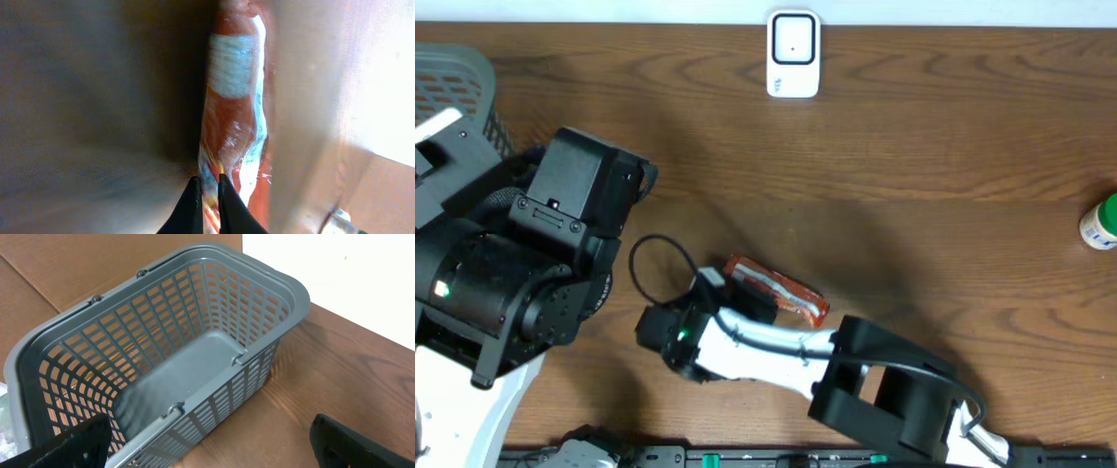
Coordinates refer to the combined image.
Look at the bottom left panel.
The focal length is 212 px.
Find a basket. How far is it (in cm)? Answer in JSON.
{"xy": [272, 279], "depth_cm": 35.2}
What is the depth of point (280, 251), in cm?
65.5
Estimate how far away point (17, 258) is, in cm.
41.0
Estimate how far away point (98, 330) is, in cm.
40.2
